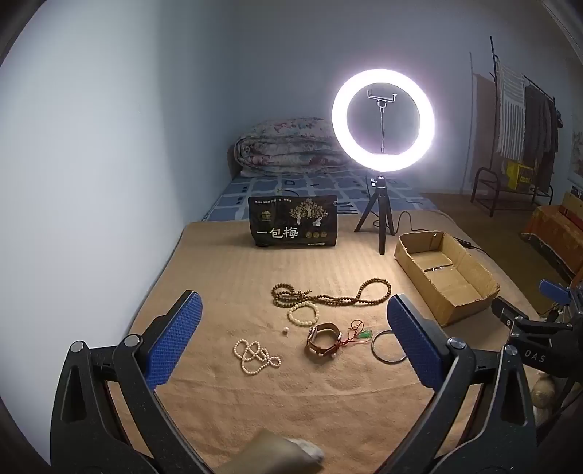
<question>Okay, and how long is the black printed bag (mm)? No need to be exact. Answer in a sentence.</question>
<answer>Along its longest axis, the black printed bag measures 236 millimetres.</answer>
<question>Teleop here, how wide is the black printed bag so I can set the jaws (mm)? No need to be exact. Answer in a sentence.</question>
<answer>The physical width of the black printed bag comes out to 129 millimetres.</answer>
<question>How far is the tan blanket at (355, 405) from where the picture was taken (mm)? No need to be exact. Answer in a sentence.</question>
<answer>From the viewpoint of this photo, the tan blanket is 244 millimetres away.</answer>
